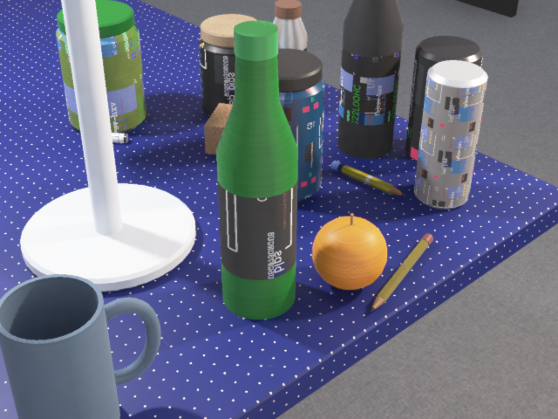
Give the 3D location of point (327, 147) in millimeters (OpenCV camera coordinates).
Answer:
(53, -68, 883)

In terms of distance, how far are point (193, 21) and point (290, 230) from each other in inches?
102.96

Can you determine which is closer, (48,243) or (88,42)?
(88,42)

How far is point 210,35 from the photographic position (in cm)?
87.7

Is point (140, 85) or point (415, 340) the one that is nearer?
point (140, 85)

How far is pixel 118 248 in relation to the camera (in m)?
0.703

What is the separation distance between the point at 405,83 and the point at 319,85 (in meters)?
1.967

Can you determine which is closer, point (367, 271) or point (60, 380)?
point (60, 380)

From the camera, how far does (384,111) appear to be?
83.6cm

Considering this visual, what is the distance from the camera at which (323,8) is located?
323.2cm

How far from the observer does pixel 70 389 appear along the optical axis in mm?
500

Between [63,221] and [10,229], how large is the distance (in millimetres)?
55

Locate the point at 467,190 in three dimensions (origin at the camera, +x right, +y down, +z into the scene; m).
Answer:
(0.181, -0.018, 0.778)

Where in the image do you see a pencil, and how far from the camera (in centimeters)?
[365, 178], 81.4 centimeters

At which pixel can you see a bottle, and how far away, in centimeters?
(257, 183), 57.7 centimeters

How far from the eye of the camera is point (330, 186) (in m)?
0.816

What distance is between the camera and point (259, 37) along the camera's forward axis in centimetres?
53.3

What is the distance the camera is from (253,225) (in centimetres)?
59.7

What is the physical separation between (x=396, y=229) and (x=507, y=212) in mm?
114
